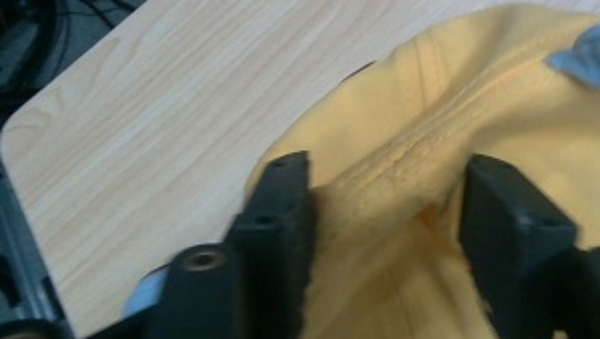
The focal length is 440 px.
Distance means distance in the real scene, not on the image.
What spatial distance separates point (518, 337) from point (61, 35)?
145.7 centimetres

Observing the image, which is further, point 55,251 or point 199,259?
point 55,251

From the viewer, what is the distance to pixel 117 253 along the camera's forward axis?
11.03 inches

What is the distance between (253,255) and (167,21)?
28.4cm

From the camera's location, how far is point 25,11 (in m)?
1.310

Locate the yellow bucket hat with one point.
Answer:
(484, 145)

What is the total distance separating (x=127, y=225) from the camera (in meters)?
0.283

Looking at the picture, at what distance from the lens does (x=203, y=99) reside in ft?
0.951

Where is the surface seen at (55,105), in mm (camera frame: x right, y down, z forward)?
(-175, -46, 334)

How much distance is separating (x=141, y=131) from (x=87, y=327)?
125 millimetres

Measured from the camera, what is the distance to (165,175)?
28.4 cm

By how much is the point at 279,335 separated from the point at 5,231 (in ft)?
4.202

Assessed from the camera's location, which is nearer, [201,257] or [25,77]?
[201,257]

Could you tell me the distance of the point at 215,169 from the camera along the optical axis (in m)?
0.272

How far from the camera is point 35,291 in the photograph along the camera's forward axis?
106.1cm

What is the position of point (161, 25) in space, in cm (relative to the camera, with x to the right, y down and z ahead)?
(-9.7, -10.2, 32.1)

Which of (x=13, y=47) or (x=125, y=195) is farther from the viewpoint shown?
(x=13, y=47)

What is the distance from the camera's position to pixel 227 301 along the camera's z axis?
0.203ft
